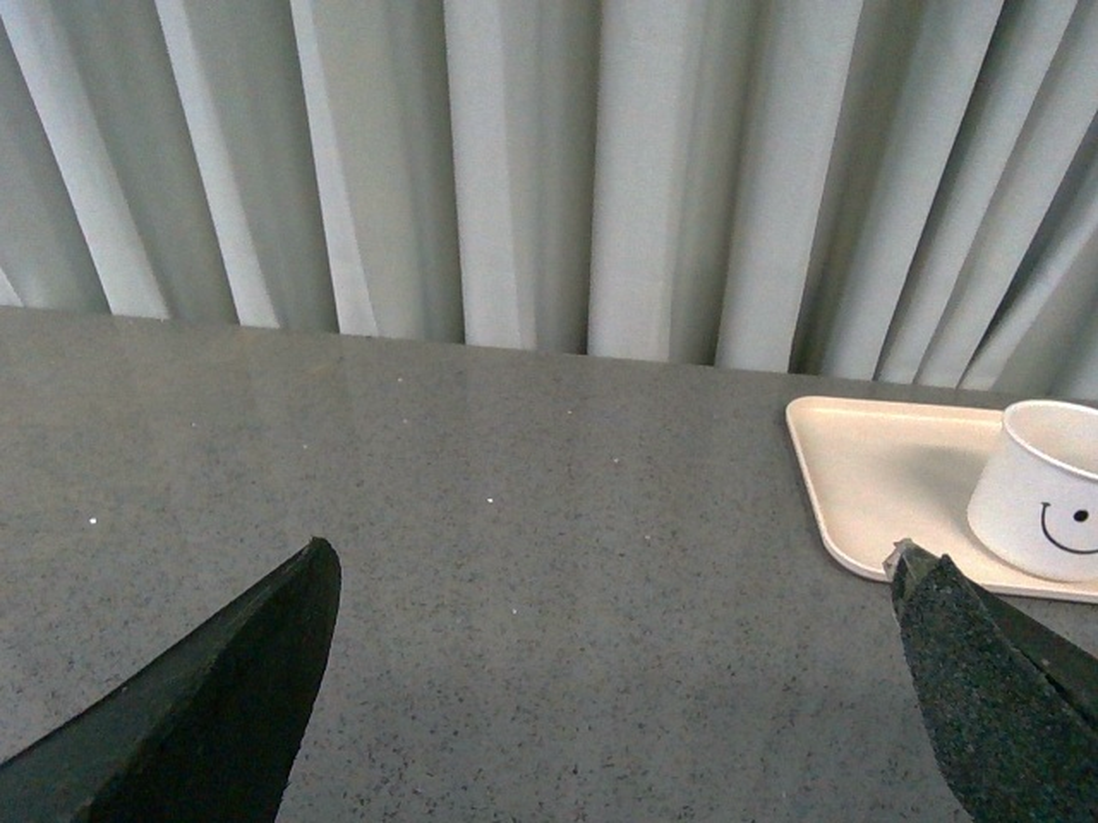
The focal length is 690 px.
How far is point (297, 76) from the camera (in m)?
0.597
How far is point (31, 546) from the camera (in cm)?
44.6
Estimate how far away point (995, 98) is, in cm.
50.7
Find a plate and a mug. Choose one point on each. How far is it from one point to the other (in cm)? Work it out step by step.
Plate: at (875, 474), depth ≈ 52.6 cm
Mug: at (1045, 487), depth ≈ 40.2 cm
Gap across the image ≈ 4.2 cm
Depth gap = 52.6 − 40.2 = 12.4 cm
Straight-line distance = √(gap across the image² + depth gap²) = √(4.2² + 12.4²) = 13.1 cm
